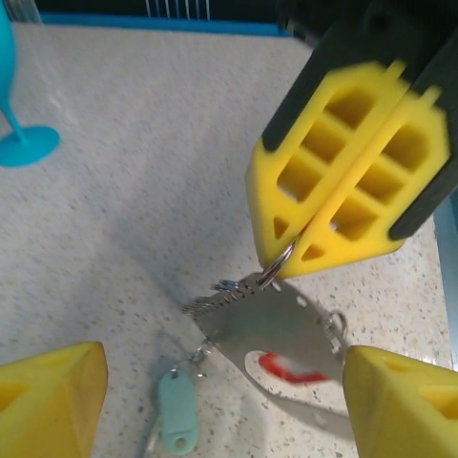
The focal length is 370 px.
<question>Which way should the end effector shift to line up with the teal-headed key, left or right?</question>
<answer>Left</answer>
<question>How much approach distance remains between the fingertips and the teal-headed key (millimeters)? No need to be exact.</question>
<answer>84 mm</answer>
<question>wrist view, how much up or down to line the jaws with the teal-headed key (millimeters)? No need to be exact.</question>
<answer>Down 132 mm</answer>
